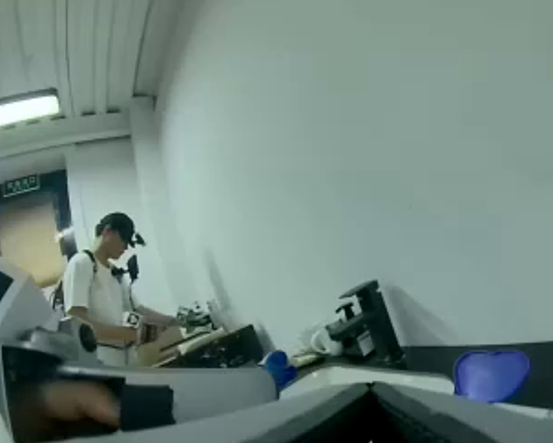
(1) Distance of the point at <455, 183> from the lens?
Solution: 41.6 centimetres
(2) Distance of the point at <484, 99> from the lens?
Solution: 34.9 centimetres
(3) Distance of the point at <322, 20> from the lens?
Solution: 66.0 centimetres
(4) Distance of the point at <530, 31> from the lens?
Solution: 26.2 centimetres
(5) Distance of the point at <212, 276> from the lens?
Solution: 176.7 centimetres
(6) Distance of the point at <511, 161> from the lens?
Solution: 32.3 centimetres
